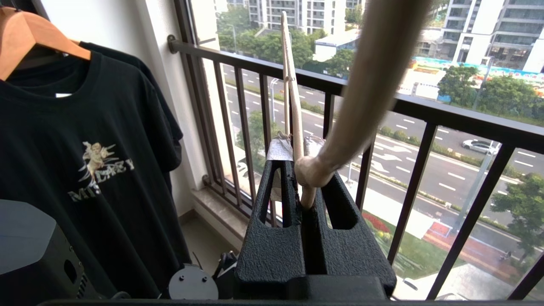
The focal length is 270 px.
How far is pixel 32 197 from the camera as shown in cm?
48.2

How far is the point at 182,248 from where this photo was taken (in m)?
0.834

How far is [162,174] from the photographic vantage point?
0.738 metres

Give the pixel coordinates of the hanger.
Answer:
(292, 85)
